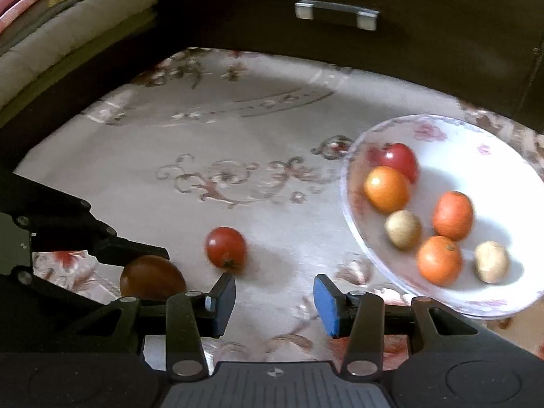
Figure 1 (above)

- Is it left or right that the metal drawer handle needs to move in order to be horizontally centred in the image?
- left
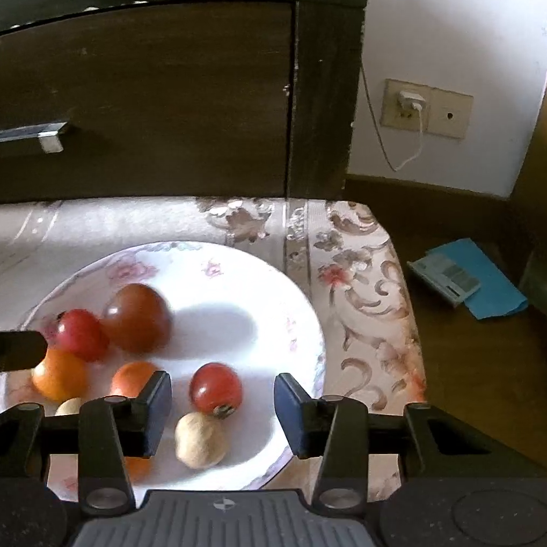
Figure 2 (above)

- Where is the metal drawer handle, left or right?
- left
